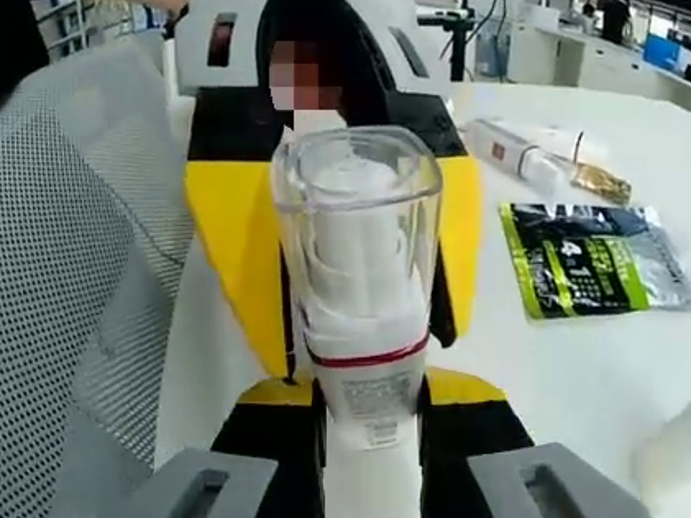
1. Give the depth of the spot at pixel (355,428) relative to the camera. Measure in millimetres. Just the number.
93
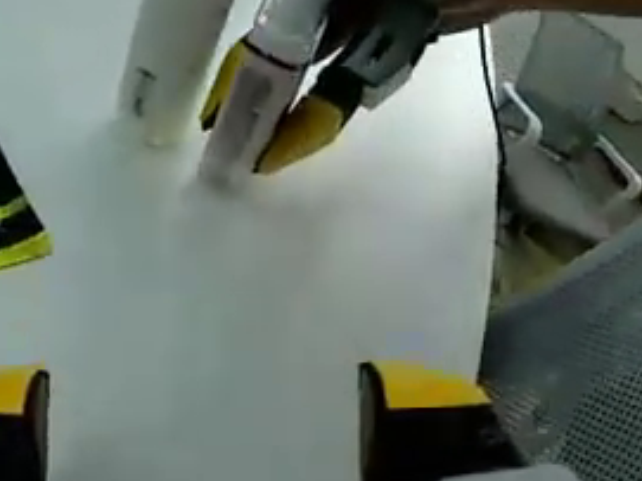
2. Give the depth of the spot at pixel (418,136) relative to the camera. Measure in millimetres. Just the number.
424
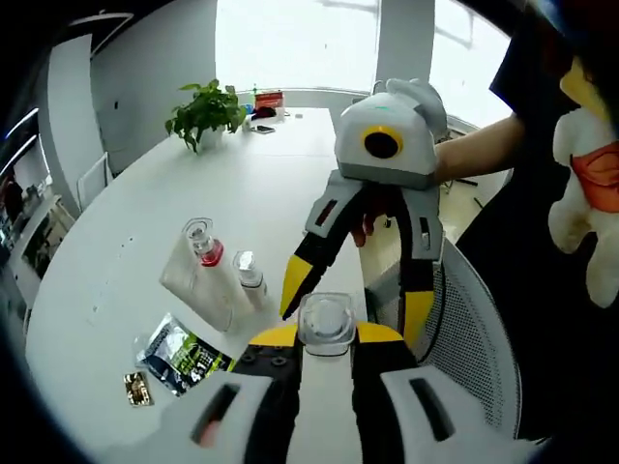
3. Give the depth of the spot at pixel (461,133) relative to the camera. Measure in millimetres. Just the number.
1581
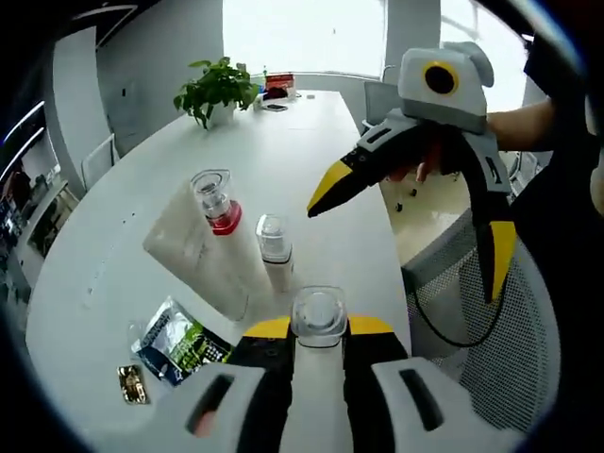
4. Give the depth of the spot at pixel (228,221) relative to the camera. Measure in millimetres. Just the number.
175
